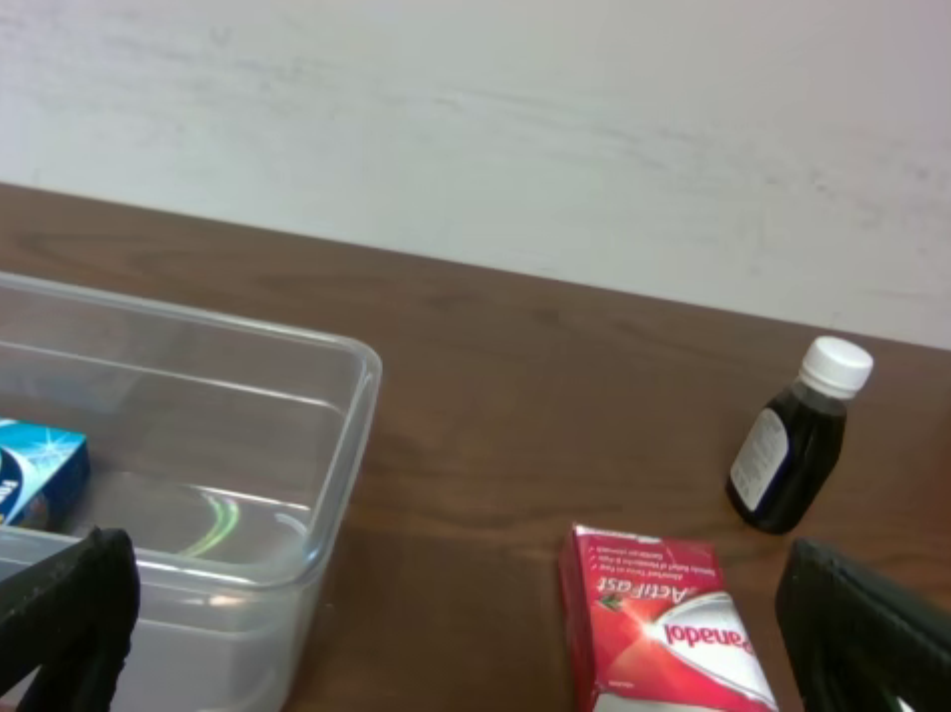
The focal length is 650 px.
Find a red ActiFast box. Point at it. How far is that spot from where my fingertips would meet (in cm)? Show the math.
Where the fingertips would meet: at (455, 587), depth ≈ 9.5 cm
Red ActiFast box: at (659, 645), depth ≈ 24.8 cm
Forward = object depth - fingertip depth = 24.8 - 9.5 = 15.3 cm
Right of the fingertips ≈ 7.8 cm
Down from the fingertips ≈ 7.9 cm
Distance = sqrt(forward^2 + right^2 + down^2) = sqrt(15.3^2 + 7.8^2 + 7.9^2) = 18.9 cm
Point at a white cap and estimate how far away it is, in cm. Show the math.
Pixel: (837, 361)
Edges: (823, 393), (848, 343)
Size in pixels = sqrt((848 - 823)^2 + (393 - 343)^2) = 56 px
Actual size ≈ 2.9 cm
Distance = focal length * actual size / size in pixels = 650 * 2.9 / 56 = 33.7 cm
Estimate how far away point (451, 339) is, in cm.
49.1
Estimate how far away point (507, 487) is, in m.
0.362
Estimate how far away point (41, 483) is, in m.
0.268
